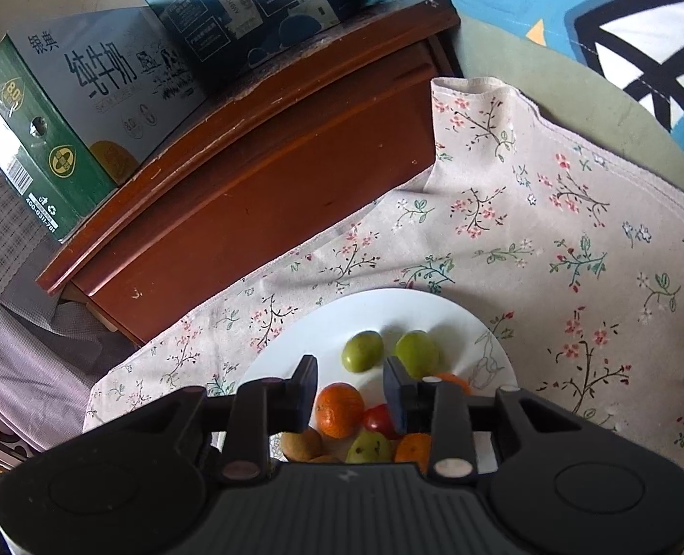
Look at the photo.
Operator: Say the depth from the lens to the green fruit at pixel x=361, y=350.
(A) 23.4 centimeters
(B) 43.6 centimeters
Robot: A
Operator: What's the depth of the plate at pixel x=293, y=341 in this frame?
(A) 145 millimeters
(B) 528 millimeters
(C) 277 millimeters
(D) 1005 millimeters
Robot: C
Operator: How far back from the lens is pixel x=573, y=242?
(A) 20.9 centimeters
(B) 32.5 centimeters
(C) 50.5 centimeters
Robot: A
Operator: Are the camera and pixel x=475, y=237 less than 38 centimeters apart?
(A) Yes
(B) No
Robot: A
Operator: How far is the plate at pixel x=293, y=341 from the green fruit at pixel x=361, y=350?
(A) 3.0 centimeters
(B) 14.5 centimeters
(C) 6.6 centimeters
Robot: C
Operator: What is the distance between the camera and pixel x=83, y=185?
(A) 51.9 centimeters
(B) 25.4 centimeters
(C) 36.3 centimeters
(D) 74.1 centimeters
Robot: B
